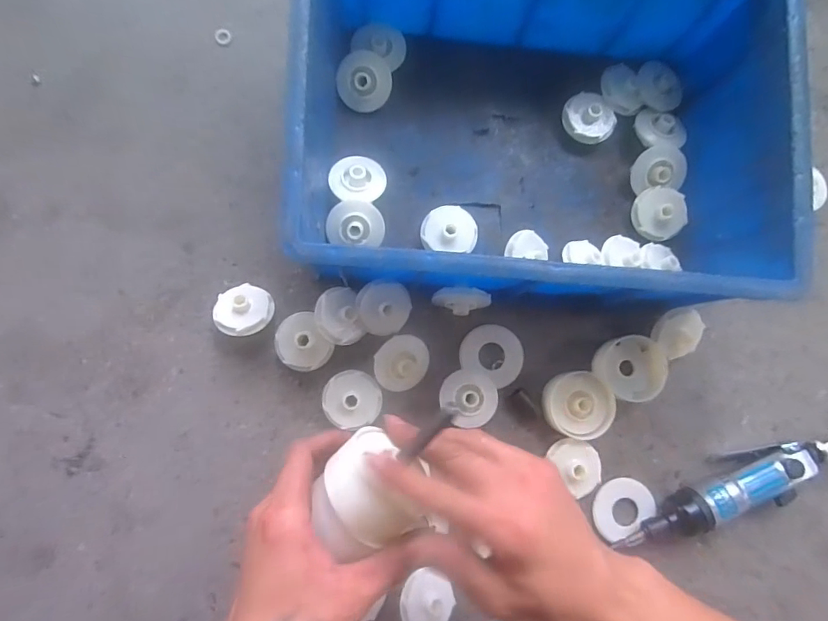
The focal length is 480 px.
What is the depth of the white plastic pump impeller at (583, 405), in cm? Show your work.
Edges: (541, 405), (616, 405)
True span ≈ 7.2 cm
Apparent span = 616 - 541 = 75 px
Depth = focal length · true span / apparent span = 480 · 7.2 / 75 = 46.1 cm
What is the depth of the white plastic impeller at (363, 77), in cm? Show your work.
Edges: (363, 49), (363, 113)
True span ≈ 6.4 cm
Apparent span = 113 - 49 = 64 px
Depth = focal length · true span / apparent span = 480 · 6.4 / 64 = 48.0 cm
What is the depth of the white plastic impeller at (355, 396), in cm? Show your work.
Edges: (321, 399), (382, 399)
True span ≈ 5.8 cm
Apparent span = 382 - 321 = 61 px
Depth = focal length · true span / apparent span = 480 · 5.8 / 61 = 45.6 cm
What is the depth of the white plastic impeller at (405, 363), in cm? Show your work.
Edges: (402, 334), (402, 391)
True span ≈ 5.5 cm
Apparent span = 391 - 334 = 57 px
Depth = focal length · true span / apparent span = 480 · 5.5 / 57 = 46.3 cm
